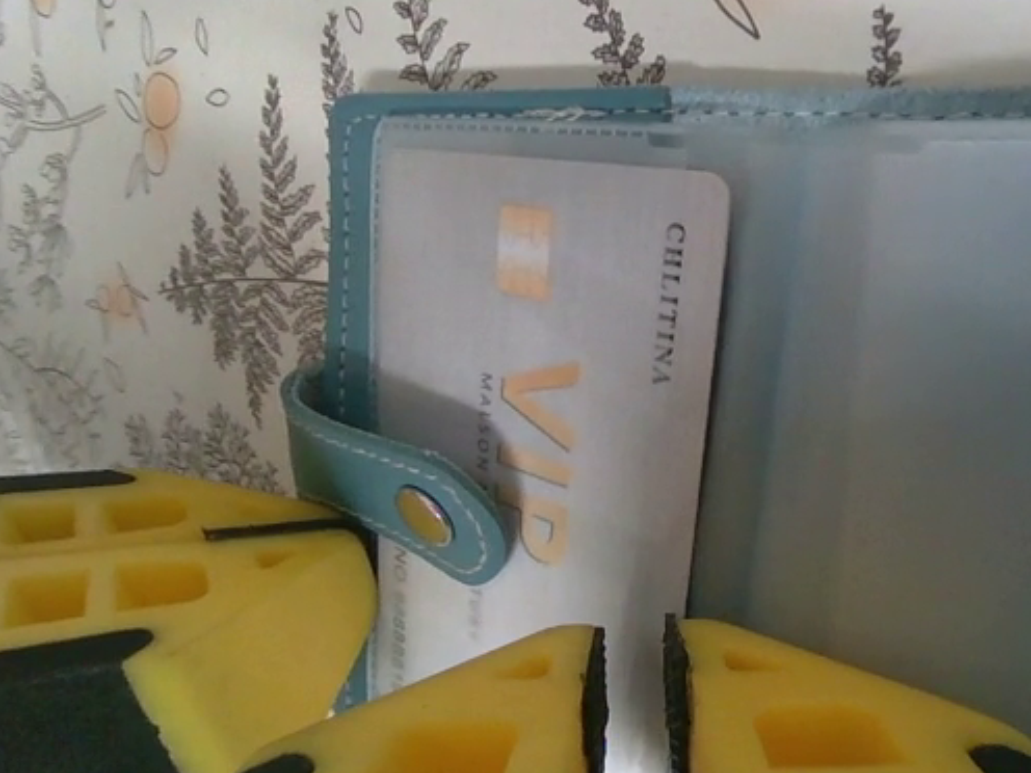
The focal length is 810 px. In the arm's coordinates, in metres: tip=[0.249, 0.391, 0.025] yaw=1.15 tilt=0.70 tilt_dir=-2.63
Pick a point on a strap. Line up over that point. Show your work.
Strap: pixel (408, 495)
Where the gripper would land: (641, 656)
Offset right in the picture ≈ -0.033 m
Offset up in the picture ≈ 0.017 m
Picture right, in the arm's axes = (cos(yaw), sin(yaw)) = (cos(1.15), sin(1.15)) = (0.408, 0.913)
Picture up, in the arm's axes = (-sin(yaw), cos(yaw)) = (-0.913, 0.408)
Move = offset right · picture right + offset up · picture up = -0.033 · (0.408, 0.913) + 0.017 · (-0.913, 0.408) = (-0.029, -0.023) m
Goal = tip + move = (0.249, 0.391) + (-0.029, -0.023) = (0.220, 0.368) m
Distance to move = √((-0.029)² + (-0.023)²) = 0.037 m
Lined up already (within 0.02 m)? 0.037 ≥ 0.02, so no
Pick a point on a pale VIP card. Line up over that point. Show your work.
Pale VIP card: pixel (547, 289)
Where the gripper would land: (641, 656)
Offset right in the picture ≈ -0.012 m
Offset up in the picture ≈ 0.043 m
Picture right, in the arm's axes = (cos(yaw), sin(yaw)) = (cos(1.15), sin(1.15)) = (0.408, 0.913)
Picture up, in the arm's axes = (-sin(yaw), cos(yaw)) = (-0.913, 0.408)
Move = offset right · picture right + offset up · picture up = -0.012 · (0.408, 0.913) + 0.043 · (-0.913, 0.408) = (-0.044, 0.007) m
Goal = tip + move = (0.249, 0.391) + (-0.044, 0.007) = (0.205, 0.398) m
Distance to move = √((-0.044)² + 0.007²) = 0.045 m
Lined up already (within 0.02 m)? 0.045 ≥ 0.02, so no
